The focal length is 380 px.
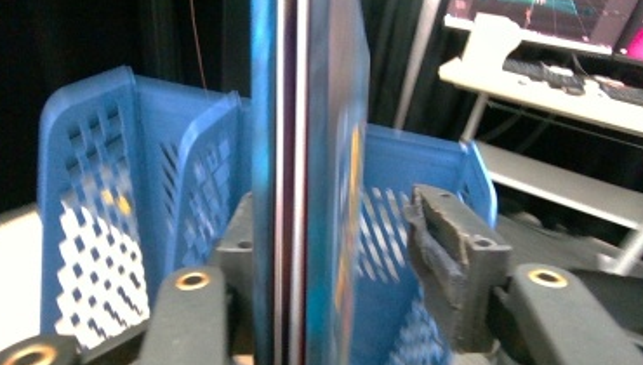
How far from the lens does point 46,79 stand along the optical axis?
118.0cm

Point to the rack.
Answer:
[84,179]

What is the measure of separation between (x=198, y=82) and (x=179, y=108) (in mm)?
1222

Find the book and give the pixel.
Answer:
(334, 153)

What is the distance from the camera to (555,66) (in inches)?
57.52

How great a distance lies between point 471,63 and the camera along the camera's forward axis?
1325mm

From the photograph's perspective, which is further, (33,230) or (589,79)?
(589,79)

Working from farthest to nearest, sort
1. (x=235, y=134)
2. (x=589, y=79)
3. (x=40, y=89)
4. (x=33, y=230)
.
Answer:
(x=589, y=79) → (x=40, y=89) → (x=33, y=230) → (x=235, y=134)

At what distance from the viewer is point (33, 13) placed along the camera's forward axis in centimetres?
108.6

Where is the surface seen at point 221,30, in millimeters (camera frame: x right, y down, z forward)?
(-354, -539, 1335)

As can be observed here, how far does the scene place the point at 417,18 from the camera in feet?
5.943

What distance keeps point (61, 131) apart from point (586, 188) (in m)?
1.865

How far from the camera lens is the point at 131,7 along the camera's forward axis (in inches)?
51.42

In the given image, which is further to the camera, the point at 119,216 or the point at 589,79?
the point at 589,79

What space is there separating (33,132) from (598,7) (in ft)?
6.518

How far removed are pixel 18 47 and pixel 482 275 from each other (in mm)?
1431

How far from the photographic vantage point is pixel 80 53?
123.5cm

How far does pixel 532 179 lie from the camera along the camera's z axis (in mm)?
1670

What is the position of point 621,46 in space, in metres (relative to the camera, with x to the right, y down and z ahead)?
(1.070, -0.487, 1.368)
